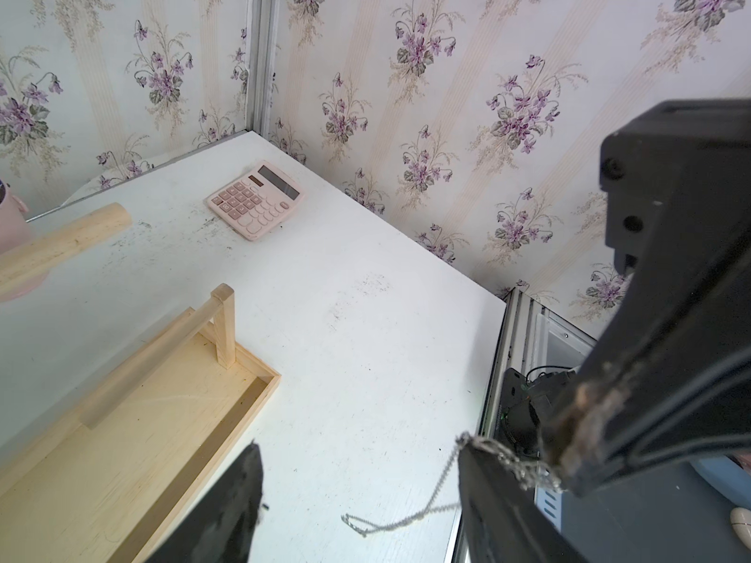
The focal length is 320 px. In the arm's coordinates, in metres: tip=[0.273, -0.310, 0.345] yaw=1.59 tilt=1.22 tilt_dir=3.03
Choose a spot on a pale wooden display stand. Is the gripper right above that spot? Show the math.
Pale wooden display stand: pixel (95, 493)
Where the gripper would land: (263, 544)
Error right in the image ≈ -0.168 m
Error up in the image ≈ 0.034 m
Image right, in the arm's axes = (cos(yaw), sin(yaw)) = (cos(1.59), sin(1.59)) = (-0.019, 1.000)
Image up, in the arm's axes = (-sin(yaw), cos(yaw)) = (-1.000, -0.019)
Move = error right * image right + error up * image up = -0.168 * (-0.019, 1.000) + 0.034 * (-1.000, -0.019) = (-0.031, -0.169) m
Goal = tip + move = (0.273, -0.310) + (-0.031, -0.169) = (0.242, -0.479) m
Length of the move = sqrt((-0.031)^2 + (-0.169)^2) = 0.172 m
Lined up (within 0.02 m)? 0.172 >= 0.02, so no
